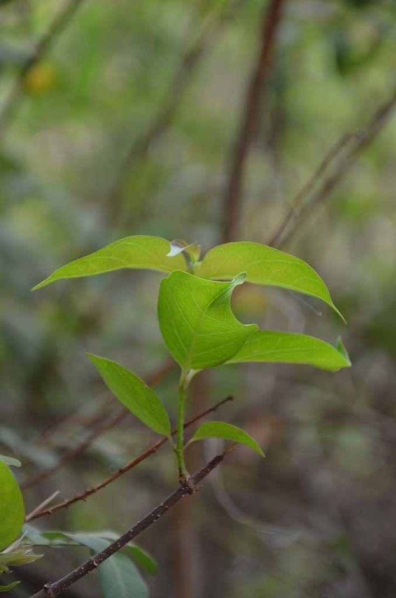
How far into the scene is the green stem, counting from the camera? Tell me briefly.
Answer:
Roughly 42.5 centimeters.
In this picture, how far from the camera is the narrow lanceolate leaf at pixel (122, 258)? Tell me briefly.
Answer:
The narrow lanceolate leaf at pixel (122, 258) sits about 43.5 centimeters away.
How much distance separates the camera from the thorny branch at pixel (118, 472)? Tell me briefly.
Answer:
The camera is 45.4 centimeters from the thorny branch at pixel (118, 472).
Is the spot at pixel (191, 351) less than 30 centimeters out from the lens? Yes or no?
Answer:
no
